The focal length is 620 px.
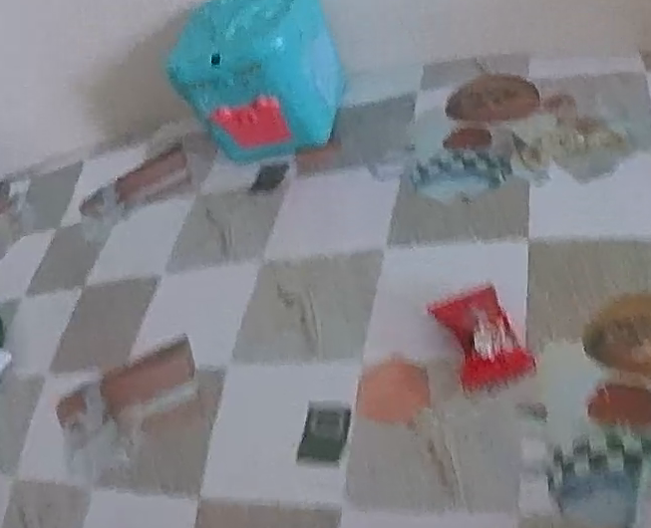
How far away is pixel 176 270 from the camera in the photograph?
0.338 metres

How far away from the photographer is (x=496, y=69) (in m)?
0.350

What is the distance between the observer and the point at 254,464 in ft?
0.790

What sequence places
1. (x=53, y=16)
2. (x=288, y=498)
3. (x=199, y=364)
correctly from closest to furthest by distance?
(x=288, y=498) → (x=199, y=364) → (x=53, y=16)

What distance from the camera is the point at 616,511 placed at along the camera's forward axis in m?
0.175

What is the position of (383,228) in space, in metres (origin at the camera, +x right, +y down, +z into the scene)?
(0.028, -0.017, 0.298)

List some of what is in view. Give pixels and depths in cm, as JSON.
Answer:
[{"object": "small red candy", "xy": [480, 338], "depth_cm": 21.8}, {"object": "teal toy box", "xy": [258, 69], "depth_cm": 30.9}]

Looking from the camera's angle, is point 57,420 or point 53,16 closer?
point 57,420

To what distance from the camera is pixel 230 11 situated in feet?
1.068

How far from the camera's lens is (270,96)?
0.326 m

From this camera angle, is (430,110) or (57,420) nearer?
(57,420)

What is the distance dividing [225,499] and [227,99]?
207 mm

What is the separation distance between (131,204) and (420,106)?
0.198 meters

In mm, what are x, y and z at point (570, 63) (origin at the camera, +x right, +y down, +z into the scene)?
(136, -125, 330)

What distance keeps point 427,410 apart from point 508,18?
0.808ft

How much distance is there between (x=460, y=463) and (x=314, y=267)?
125 mm

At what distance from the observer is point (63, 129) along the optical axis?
483 millimetres

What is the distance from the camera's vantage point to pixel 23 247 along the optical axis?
1.432 ft
